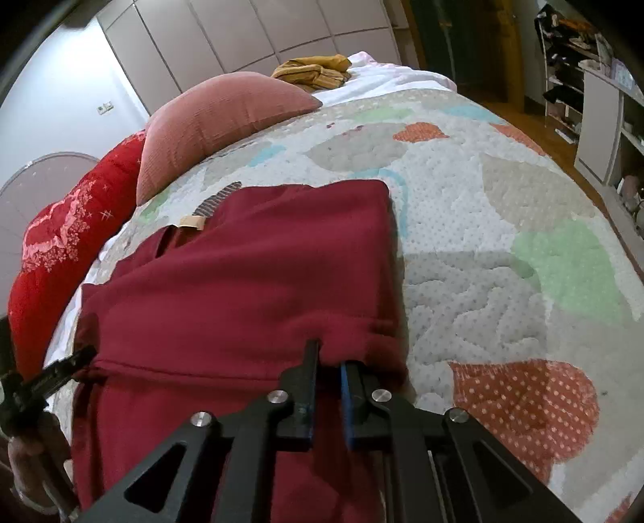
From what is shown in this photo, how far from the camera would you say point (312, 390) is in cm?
8.0

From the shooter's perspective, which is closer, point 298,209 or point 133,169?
point 298,209

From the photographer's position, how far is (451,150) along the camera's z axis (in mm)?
192

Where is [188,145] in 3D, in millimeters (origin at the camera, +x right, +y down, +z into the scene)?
(-256, -264, 365)

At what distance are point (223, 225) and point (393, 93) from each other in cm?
42.1

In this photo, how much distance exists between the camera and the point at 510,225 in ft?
0.426

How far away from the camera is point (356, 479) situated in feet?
0.273

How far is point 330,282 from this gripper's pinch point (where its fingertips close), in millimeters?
38

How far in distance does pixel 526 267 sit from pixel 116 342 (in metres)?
0.313

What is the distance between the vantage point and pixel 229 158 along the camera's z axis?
0.358 m

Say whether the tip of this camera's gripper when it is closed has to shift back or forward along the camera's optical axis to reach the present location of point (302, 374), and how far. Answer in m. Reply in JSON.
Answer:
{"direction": "back", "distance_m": 0.041}

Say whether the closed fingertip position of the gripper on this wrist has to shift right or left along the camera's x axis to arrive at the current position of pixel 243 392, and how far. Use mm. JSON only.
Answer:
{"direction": "left", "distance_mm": 43}

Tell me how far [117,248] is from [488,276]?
0.548 meters

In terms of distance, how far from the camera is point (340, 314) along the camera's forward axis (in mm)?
119

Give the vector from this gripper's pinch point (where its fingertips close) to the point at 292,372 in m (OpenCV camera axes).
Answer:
(-0.013, -0.003, -0.038)

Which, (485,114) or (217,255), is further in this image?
(485,114)

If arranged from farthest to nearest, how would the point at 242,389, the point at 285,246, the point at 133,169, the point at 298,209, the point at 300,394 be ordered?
the point at 133,169 → the point at 298,209 → the point at 285,246 → the point at 242,389 → the point at 300,394

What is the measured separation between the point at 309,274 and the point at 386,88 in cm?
52.0

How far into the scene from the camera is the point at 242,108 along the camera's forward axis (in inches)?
14.54

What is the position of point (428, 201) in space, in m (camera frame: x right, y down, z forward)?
(0.078, -0.062, 0.165)

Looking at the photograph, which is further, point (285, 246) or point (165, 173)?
point (165, 173)

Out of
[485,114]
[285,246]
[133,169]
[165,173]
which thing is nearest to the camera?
[285,246]

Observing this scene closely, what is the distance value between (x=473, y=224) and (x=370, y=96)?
1.358ft

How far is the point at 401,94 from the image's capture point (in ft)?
1.134

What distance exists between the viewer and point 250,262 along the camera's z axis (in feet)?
0.496

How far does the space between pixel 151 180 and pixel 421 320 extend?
49.6 cm

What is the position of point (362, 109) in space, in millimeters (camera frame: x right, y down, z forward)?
(66, -295, 338)
